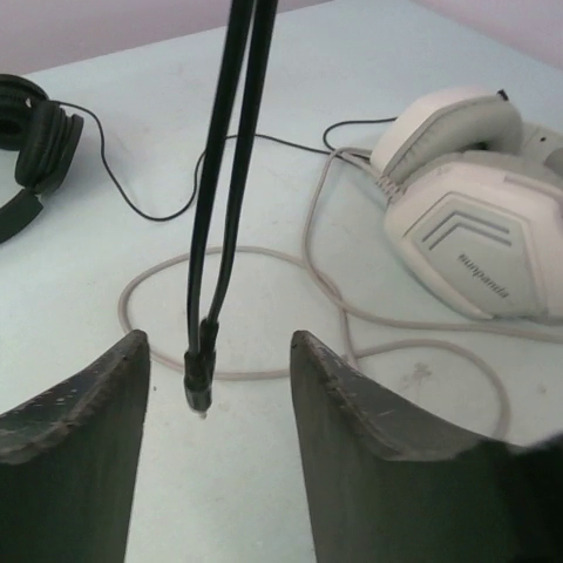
<question>Making a two-panel strip of the large white-grey over-ear headphones at pixel column 535, row 235 and the small black headphones at pixel column 9, row 116 arranged as they are in the photo, which panel goes on the right, the small black headphones at pixel column 9, row 116 or the large white-grey over-ear headphones at pixel column 535, row 235?</question>
<answer>the large white-grey over-ear headphones</answer>
<question>Sliding a ruler held flat across the picture from its bottom edge upward, which of the large white-grey over-ear headphones at pixel column 535, row 235 or the small black headphones at pixel column 9, row 116 does the ruler reach first?</question>
<answer>the large white-grey over-ear headphones</answer>
<question>Once the image is turned upside down by a half-turn rotation, is the large white-grey over-ear headphones at pixel column 535, row 235 on the right or left of the small black headphones at pixel column 9, row 116?</question>
<answer>left</answer>
<question>A robot ignoring depth compares the image sizes of the large white-grey over-ear headphones at pixel column 535, row 235 and the small black headphones at pixel column 9, row 116. Would it underestimate or overestimate the true size of the large white-grey over-ear headphones at pixel column 535, row 235 relative to the small black headphones at pixel column 9, row 116?</question>
<answer>overestimate</answer>
